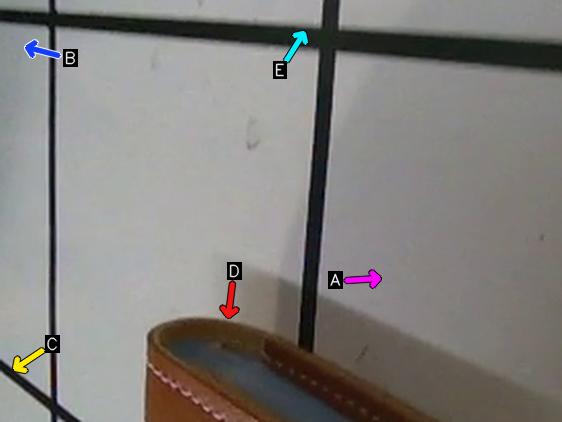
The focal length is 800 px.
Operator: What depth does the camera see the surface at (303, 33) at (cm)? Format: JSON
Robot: {"value_cm": 13.4}
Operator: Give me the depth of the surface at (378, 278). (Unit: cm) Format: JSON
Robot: {"value_cm": 12.3}
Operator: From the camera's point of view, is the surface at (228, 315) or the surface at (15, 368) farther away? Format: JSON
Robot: {"value": "surface at (15, 368)"}
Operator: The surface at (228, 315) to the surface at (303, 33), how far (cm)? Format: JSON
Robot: {"value_cm": 5.5}
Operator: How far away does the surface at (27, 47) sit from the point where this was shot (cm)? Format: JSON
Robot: {"value_cm": 21.7}
